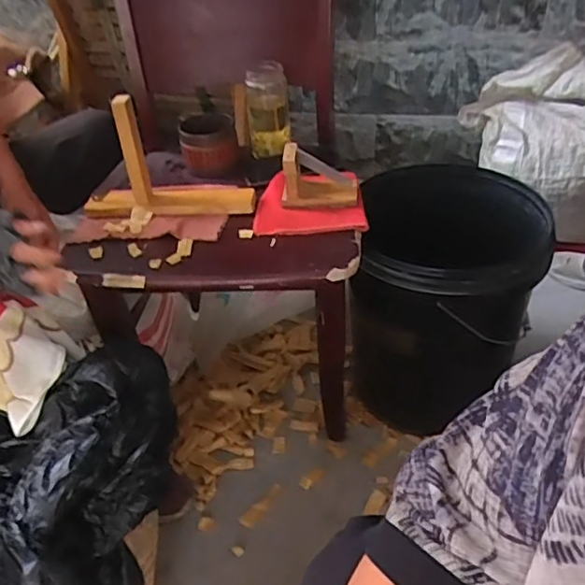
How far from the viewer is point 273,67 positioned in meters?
0.967

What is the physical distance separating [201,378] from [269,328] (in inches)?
7.99

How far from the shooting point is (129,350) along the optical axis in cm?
76.8

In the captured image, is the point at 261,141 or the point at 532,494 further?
the point at 261,141

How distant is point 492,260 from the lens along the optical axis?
38.64 inches

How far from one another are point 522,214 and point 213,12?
2.056 ft

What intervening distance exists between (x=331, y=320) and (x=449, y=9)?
989 millimetres

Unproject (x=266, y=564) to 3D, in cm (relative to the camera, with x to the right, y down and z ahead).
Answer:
(-4.1, 43.2, 91.4)

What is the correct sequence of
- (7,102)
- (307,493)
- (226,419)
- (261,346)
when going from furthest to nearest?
(7,102) → (261,346) → (226,419) → (307,493)

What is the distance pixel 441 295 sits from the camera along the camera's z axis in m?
0.817

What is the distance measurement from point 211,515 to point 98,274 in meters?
0.464

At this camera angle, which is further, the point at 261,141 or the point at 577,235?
the point at 577,235

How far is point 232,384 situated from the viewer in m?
1.165

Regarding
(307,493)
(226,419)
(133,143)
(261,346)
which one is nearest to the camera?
(133,143)

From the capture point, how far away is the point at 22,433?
2.438ft

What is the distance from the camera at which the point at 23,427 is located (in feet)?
2.446

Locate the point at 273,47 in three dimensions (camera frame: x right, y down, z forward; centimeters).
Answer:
(-3.3, -42.5, 99.9)

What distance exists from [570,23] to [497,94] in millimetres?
226

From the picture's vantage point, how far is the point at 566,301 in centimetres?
132.0

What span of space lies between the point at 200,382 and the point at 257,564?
15.09 inches

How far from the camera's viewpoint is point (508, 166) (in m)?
1.334

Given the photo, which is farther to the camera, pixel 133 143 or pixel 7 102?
pixel 7 102

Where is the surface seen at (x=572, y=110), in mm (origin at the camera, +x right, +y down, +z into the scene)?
(628, -408, 1293)
